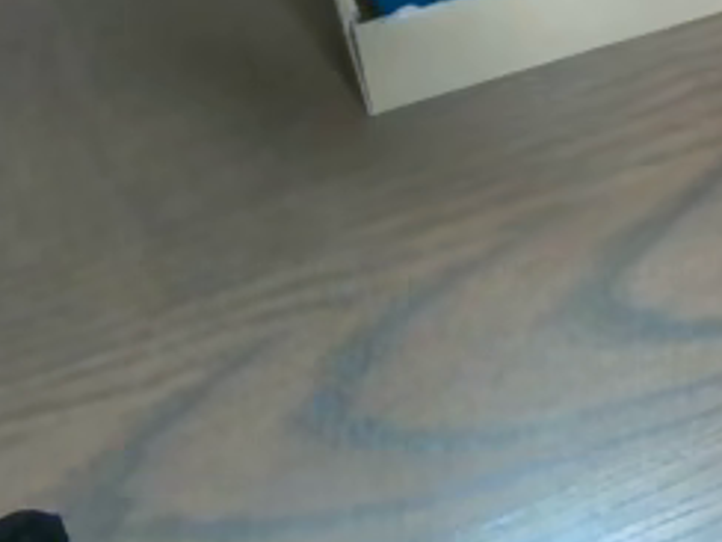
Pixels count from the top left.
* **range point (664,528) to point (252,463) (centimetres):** 16
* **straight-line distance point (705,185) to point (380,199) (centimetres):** 13
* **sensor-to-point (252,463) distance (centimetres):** 37
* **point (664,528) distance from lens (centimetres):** 35
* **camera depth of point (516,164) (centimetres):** 38
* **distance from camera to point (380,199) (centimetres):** 38
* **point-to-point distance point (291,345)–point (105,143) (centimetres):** 11
